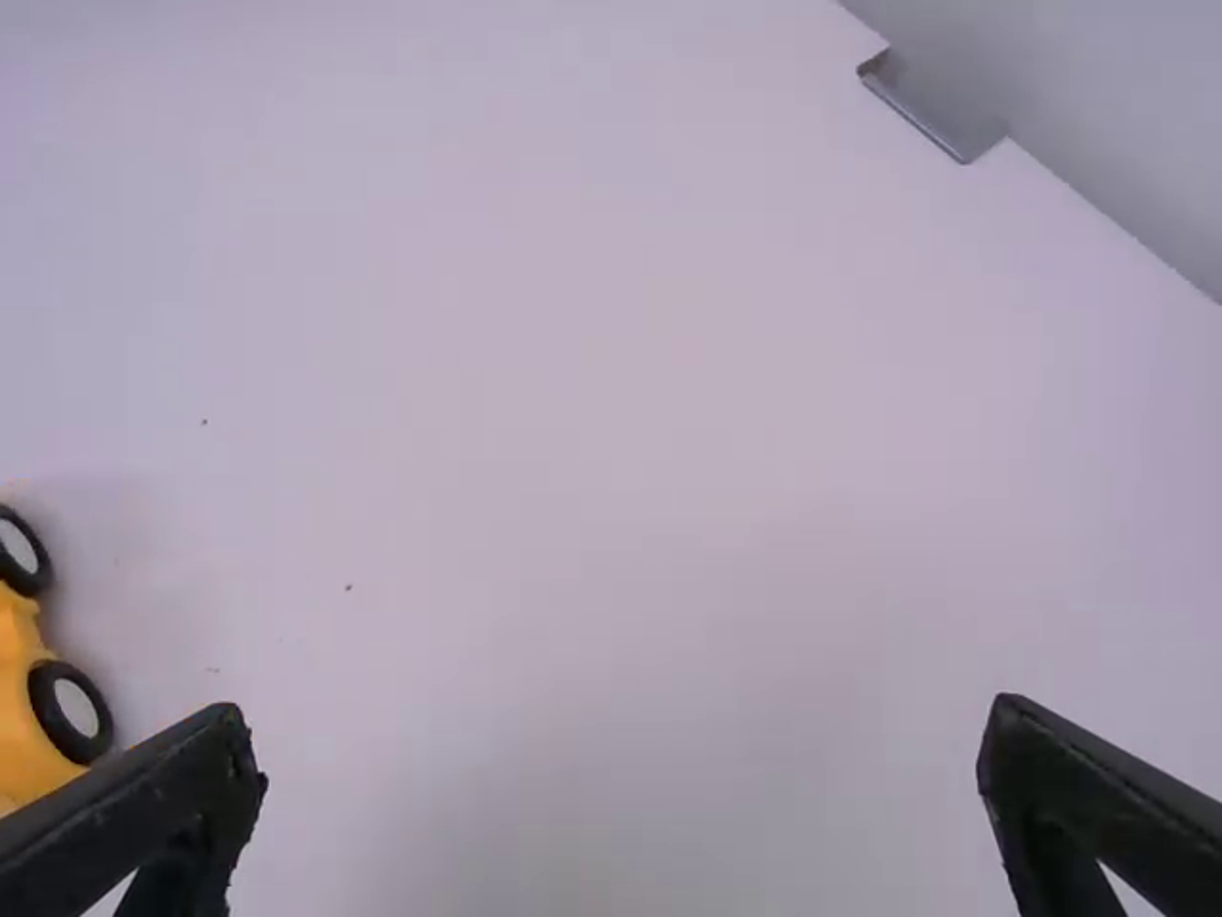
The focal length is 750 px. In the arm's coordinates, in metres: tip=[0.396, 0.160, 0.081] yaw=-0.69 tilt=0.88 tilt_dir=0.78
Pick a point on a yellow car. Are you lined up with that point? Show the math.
Yellow car: pixel (58, 725)
Spot straight below the gripper: (567, 775)
Error right in the picture ≈ -0.121 m
Error up in the picture ≈ 0.009 m
Picture right, in the arm's axes = (cos(yaw), sin(yaw)) = (cos(-0.69), sin(-0.69)) = (0.771, -0.637)
Picture up, in the arm's axes = (-sin(yaw), cos(yaw)) = (0.637, 0.771)
Move = error right × picture right + error up × picture up = -0.121 × (0.771, -0.637) + 0.009 × (0.637, 0.771) = (-0.088, 0.084) m
New position = tip + move = (0.396, 0.160) + (-0.088, 0.084) = (0.308, 0.244) m
Distance to move = √((-0.088)² + 0.084²) = 0.122 m
Lined up (within 0.02 m)? 0.122 ≥ 0.02, so no
